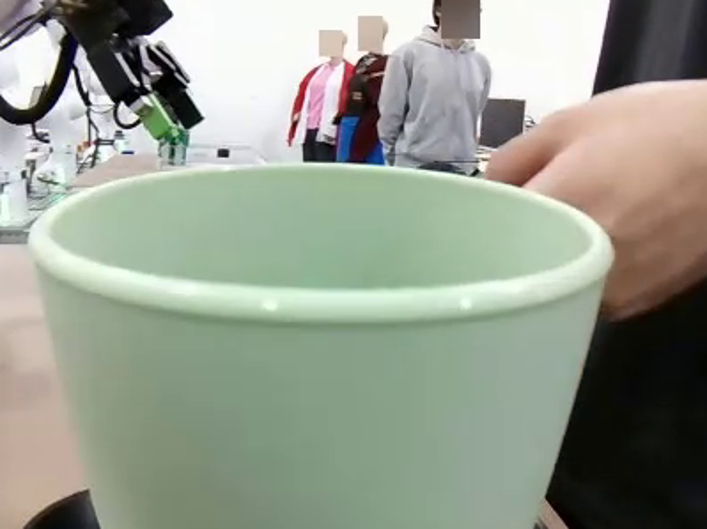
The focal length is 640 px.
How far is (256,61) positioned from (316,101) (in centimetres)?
58.7

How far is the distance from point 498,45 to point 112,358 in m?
5.087

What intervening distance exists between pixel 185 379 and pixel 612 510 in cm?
37.3

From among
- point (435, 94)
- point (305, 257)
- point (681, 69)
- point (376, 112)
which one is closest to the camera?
point (305, 257)

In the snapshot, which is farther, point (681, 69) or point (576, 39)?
point (576, 39)

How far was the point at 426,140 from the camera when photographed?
2171mm

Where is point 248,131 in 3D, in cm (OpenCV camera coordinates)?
(-73.5, -95.6, 447.5)

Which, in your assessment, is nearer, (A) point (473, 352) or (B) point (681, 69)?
(A) point (473, 352)

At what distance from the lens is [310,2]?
4386mm

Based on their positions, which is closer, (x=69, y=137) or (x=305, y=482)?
(x=305, y=482)

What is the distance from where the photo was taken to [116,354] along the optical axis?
6.3 centimetres

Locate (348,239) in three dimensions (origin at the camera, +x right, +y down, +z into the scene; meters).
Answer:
(-0.001, -0.005, 0.130)

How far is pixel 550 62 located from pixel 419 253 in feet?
15.667

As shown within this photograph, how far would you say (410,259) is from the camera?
0.127 meters

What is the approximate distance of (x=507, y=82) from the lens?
4582 mm

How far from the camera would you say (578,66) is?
4278 mm

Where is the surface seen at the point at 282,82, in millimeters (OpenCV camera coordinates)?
(-495, -1313, 4454)

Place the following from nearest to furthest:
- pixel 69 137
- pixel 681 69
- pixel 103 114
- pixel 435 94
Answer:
pixel 681 69, pixel 435 94, pixel 69 137, pixel 103 114

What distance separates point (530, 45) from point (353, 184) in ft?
15.950

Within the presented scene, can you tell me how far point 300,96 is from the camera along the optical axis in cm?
434.1

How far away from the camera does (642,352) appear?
359 mm

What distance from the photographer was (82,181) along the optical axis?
5.605 ft

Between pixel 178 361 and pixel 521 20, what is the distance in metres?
5.015
